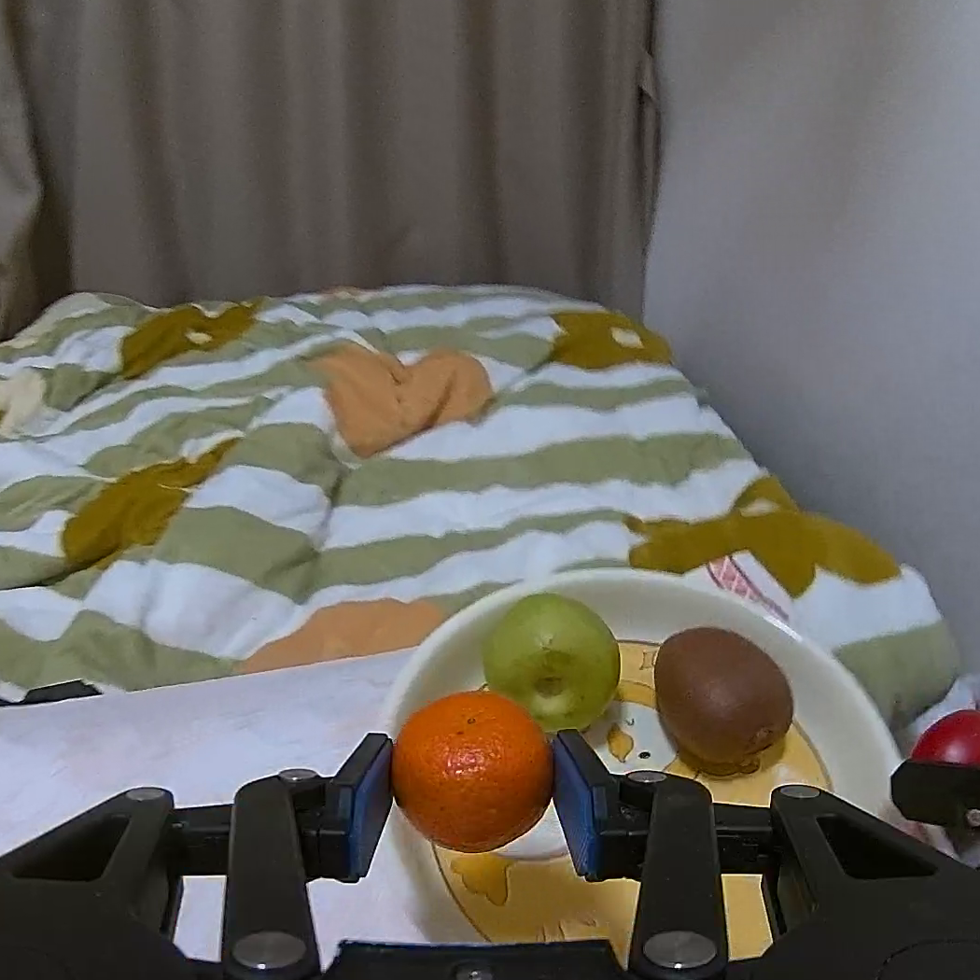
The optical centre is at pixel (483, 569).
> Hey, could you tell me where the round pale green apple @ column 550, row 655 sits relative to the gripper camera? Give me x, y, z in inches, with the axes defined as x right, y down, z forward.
(1.0, 0.9, 9.7)
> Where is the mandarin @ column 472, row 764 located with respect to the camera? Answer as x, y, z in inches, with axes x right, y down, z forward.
(0.0, 1.3, 5.4)
